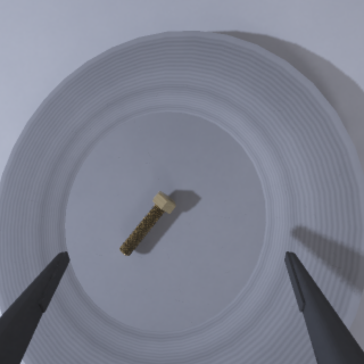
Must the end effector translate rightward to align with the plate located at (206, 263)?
Yes.

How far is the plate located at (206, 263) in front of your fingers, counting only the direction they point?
Close to 1.3 inches.

